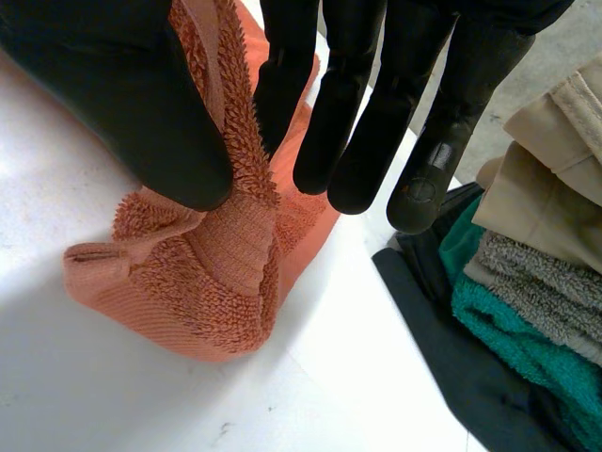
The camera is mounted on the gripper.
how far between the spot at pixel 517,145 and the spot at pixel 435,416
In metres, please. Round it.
about 0.18 metres
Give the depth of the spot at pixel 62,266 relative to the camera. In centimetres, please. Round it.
about 15 centimetres
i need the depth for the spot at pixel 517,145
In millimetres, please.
about 219 millimetres
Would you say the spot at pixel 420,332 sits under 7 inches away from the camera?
no
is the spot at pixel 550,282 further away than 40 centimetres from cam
no
